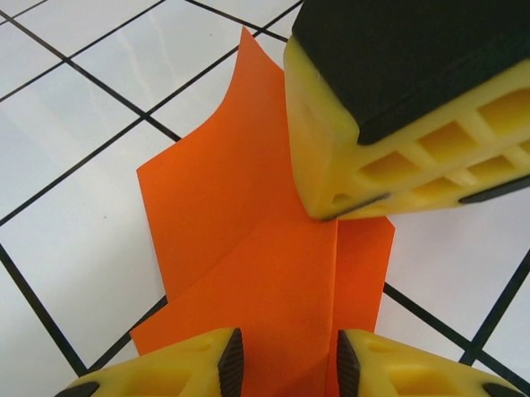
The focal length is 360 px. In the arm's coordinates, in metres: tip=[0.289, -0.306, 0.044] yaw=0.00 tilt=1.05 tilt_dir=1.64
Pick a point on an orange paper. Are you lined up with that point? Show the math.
Orange paper: pixel (235, 246)
Going straight down, the gripper lands at: (296, 359)
Offset right in the image ≈ -0.025 m
Offset up in the image ≈ 0.046 m
Image right, in the arm's axes = (cos(yaw), sin(yaw)) = (cos(0.00), sin(0.00)) = (1.000, 0.000)
Image up, in the arm's axes = (-sin(yaw), cos(yaw)) = (0.000, 1.000)
Move = offset right × image right + offset up × image up = -0.025 × (1.000, 0.000) + 0.046 × (0.000, 1.000) = (-0.025, 0.046) m
Goal = tip + move = (0.289, -0.306) + (-0.025, 0.046) = (0.264, -0.260) m
Distance to move = √((-0.025)² + 0.046²) = 0.052 m
Lined up (within 0.02 m)? 0.052 ≥ 0.02, so no
